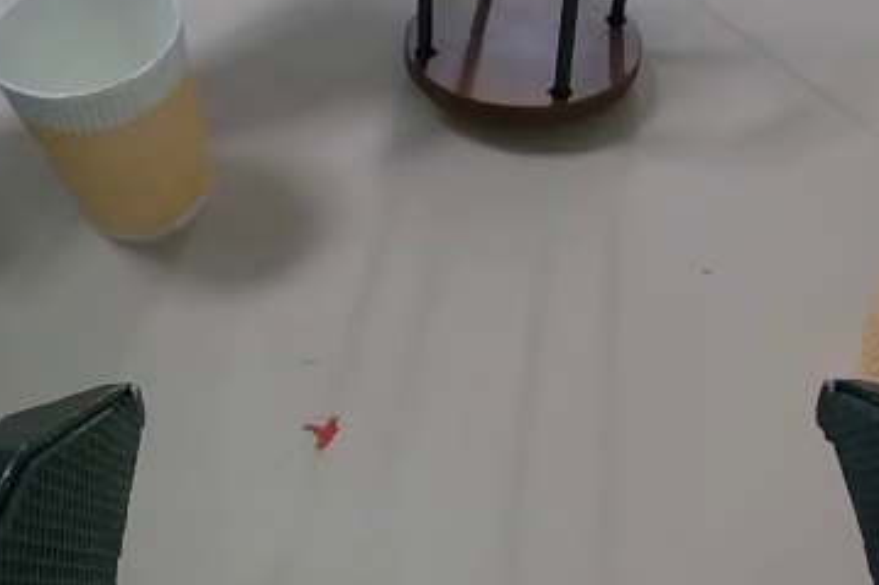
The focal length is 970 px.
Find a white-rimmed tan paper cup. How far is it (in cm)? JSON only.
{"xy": [89, 62], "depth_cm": 37.5}
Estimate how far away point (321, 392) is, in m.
0.342
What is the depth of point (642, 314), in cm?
35.2
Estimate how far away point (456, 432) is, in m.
0.329
